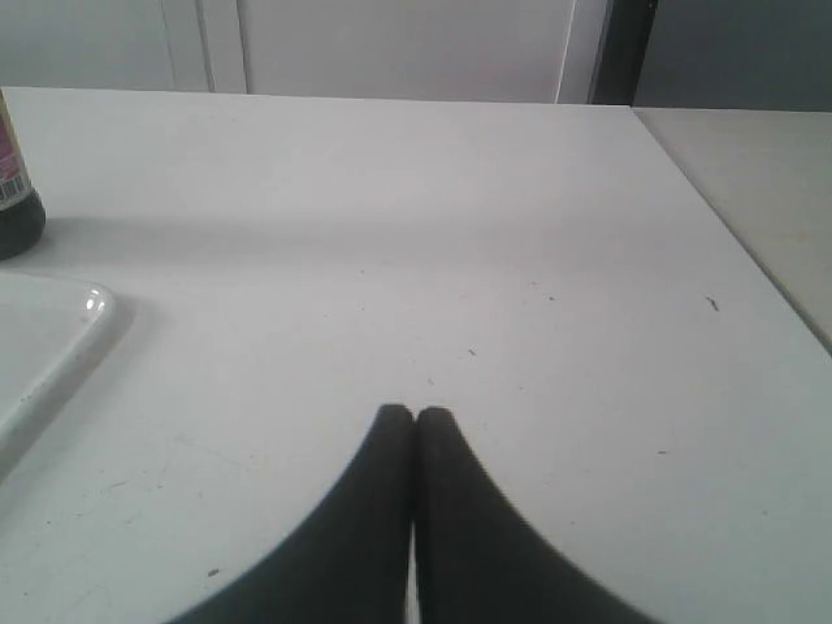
Q: Left of the end effector or right of it, where's the bottle at (21, 208)?
A: left
Q: In gripper-forward terms, how far away is the bottle at (21, 208) from the tips?
A: ~0.316 m
